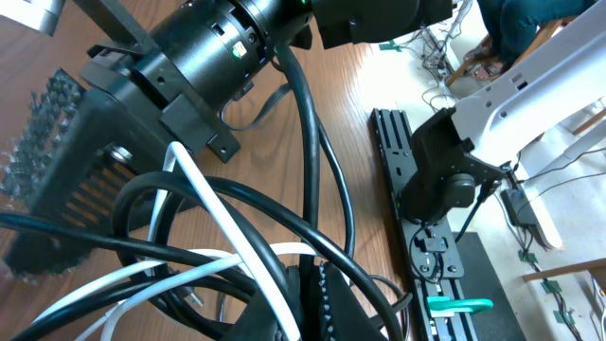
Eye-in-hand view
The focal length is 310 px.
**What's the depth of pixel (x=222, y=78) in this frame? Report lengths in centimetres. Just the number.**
16.7

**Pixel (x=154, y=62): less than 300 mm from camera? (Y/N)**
Y

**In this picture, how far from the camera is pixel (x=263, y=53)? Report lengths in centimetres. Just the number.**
18.3

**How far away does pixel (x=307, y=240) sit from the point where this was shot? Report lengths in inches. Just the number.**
3.7

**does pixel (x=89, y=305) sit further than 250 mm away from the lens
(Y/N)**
N

